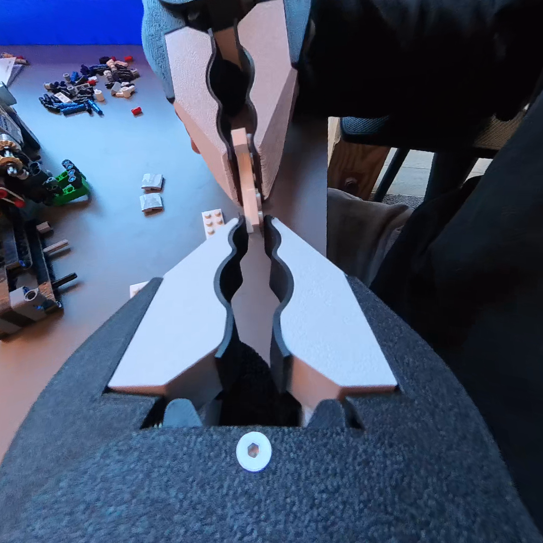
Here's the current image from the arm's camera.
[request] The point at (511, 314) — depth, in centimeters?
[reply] About 18.0 cm from the camera.
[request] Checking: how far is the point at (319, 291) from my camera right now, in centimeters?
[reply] Around 9.2 cm.
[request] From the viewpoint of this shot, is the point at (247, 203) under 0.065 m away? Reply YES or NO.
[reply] NO
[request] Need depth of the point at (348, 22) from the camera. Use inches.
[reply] I'd say 8.4 in.
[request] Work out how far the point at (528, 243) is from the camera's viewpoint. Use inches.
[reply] I'd estimate 6.8 in.
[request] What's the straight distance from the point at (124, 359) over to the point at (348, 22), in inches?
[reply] Roughly 10.9 in in a straight line.
